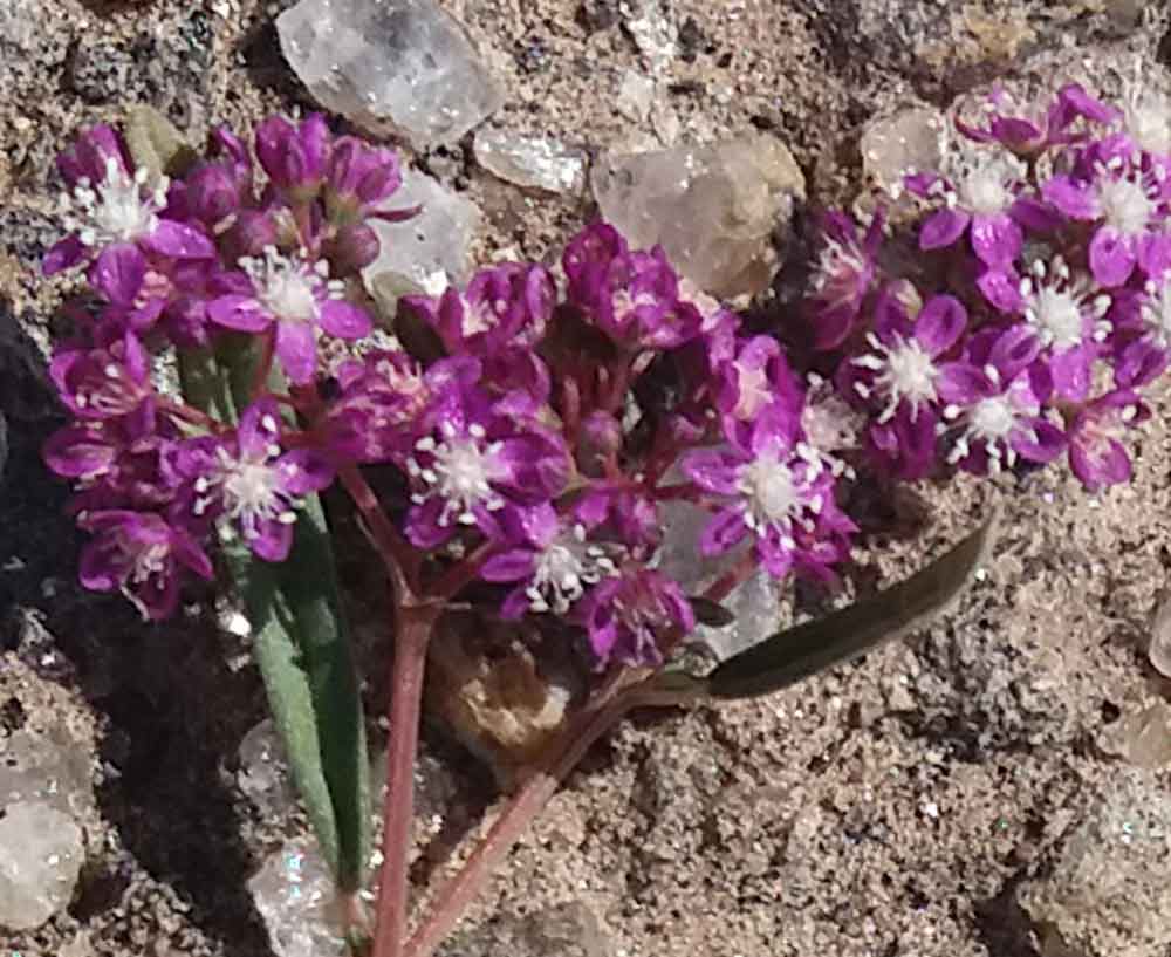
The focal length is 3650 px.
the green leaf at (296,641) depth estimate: 0.161 m
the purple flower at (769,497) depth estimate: 0.155 m
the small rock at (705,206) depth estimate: 0.168 m
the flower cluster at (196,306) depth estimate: 0.154 m
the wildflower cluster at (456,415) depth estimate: 0.154 m
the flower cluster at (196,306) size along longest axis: 0.021 m
